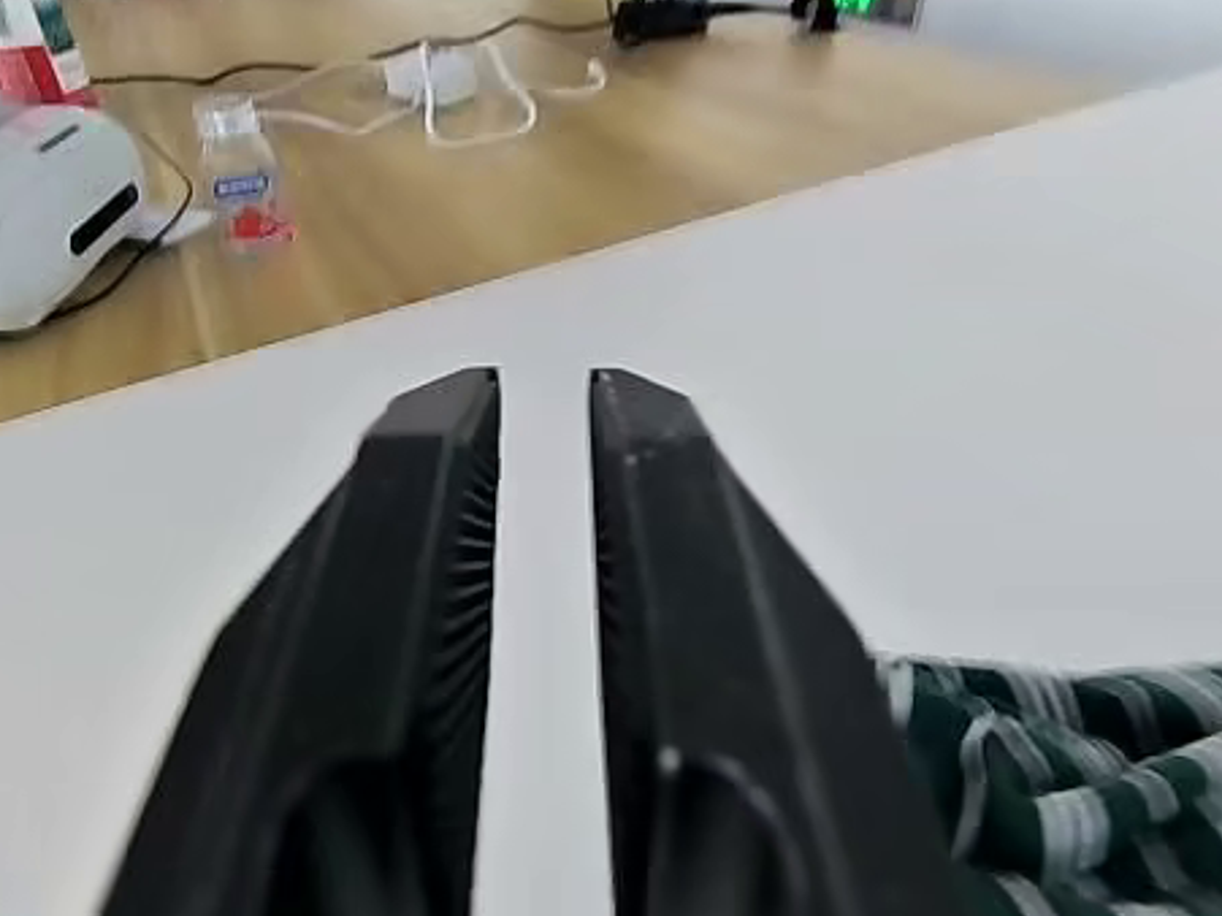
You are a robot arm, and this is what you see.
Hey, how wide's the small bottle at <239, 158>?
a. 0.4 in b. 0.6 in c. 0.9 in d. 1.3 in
d.

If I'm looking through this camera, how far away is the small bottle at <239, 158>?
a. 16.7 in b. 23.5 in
a.

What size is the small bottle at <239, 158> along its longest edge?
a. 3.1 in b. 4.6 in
a.

